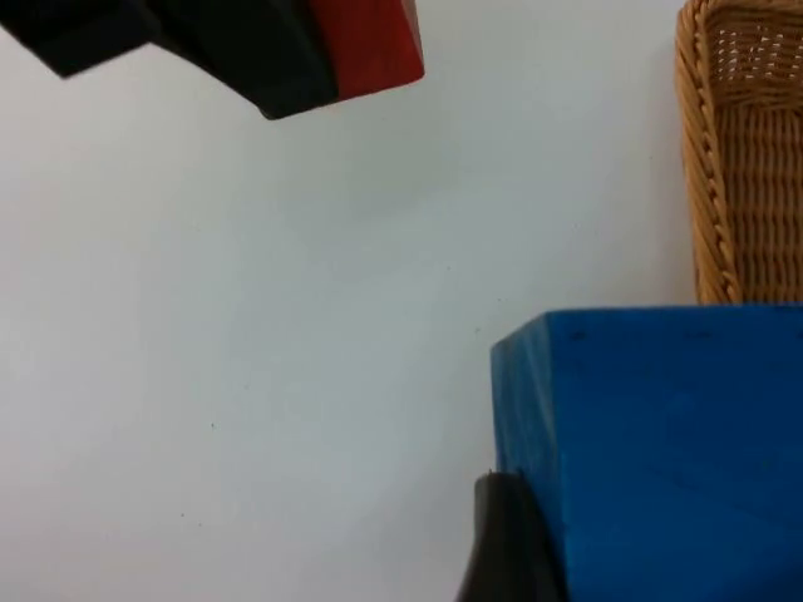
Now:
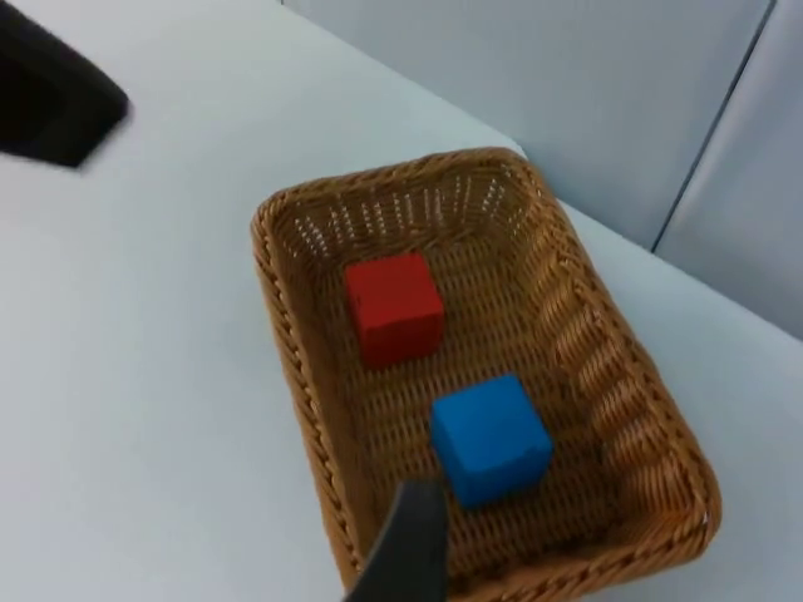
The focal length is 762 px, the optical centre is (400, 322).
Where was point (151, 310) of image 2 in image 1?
[502, 88]
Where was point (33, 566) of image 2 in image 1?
[333, 315]
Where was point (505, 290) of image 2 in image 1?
out of view
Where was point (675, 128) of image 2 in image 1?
out of view
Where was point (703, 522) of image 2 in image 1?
out of view
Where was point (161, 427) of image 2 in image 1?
[491, 218]
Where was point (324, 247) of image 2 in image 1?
[730, 77]
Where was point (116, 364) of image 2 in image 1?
[454, 134]
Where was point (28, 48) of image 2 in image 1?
moved
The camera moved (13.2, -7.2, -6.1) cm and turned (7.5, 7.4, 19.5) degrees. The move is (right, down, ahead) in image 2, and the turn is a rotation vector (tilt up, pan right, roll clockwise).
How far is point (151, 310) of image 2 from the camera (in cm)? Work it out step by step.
Match in image 1: (502, 88)
Lens distortion: small
Without the rotation = (502, 88) rotated by (-7.5, -7.4, -19.5) degrees = (339, 189)
Disparity in x = 339 - 151 = 188 px
Pixels from centre = 339 - 400 = -61 px
Depth = (focal length * move right - pixels from centre * move ahead) / disparity = (762 * 13.2 - (-61) * (-6.1)) / 188 = (10058.4 - 372.1) / 188 = 9686.3 / 188 = 51.5 cm
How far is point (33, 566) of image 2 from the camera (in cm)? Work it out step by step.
Match in image 1: (333, 315)
Lens distortion: small
Without the rotation = (333, 315) rotated by (-7.5, -7.4, -19.5) degrees = (252, 455)
Disparity in x = 252 - 33 = 219 px
Pixels from centre = 252 - 400 = -148 px
Depth = (focal length * move right - pixels from centre * move ahead) / disparity = (762 * 13.2 - (-148) * (-6.1)) / 219 = (10058.4 - 902.8) / 219 = 9155.6 / 219 = 41.8 cm
